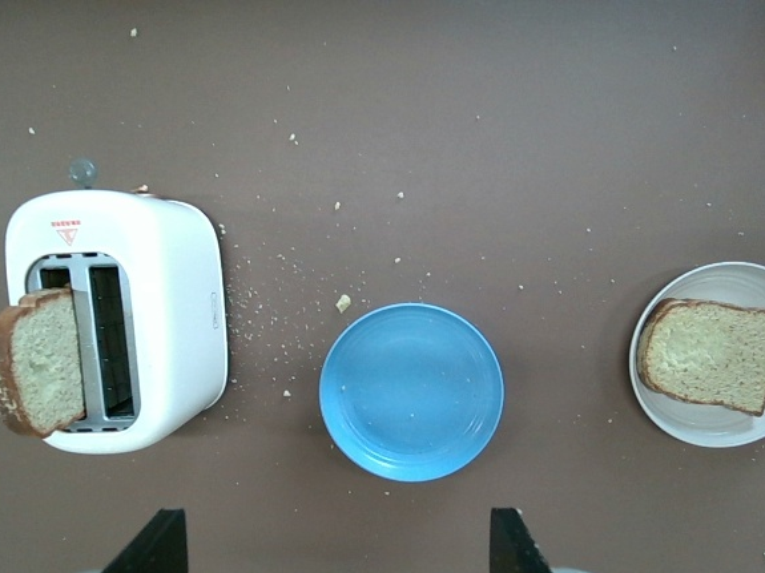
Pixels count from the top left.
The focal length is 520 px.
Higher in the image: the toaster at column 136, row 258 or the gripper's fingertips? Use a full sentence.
In the image, the toaster at column 136, row 258 appears higher than the gripper's fingertips.

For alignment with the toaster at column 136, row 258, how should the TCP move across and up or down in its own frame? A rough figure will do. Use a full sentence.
To center the toaster at column 136, row 258 on the tool axis, the gripper moves 179 millimeters left and 93 millimeters up.

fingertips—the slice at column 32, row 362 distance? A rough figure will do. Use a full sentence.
The slice at column 32, row 362 lies roughly 318 millimeters from the fingertips.

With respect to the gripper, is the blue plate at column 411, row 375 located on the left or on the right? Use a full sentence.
Relative to my fingers, the blue plate at column 411, row 375 is on my right.

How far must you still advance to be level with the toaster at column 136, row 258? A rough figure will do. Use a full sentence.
The along-axis distance from the fingertips to the toaster at column 136, row 258 works out to 255 millimeters.

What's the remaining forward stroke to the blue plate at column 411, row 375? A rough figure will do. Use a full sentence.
The blue plate at column 411, row 375 lies ahead of the gripper tips, along the gripper axis, by 406 millimeters.

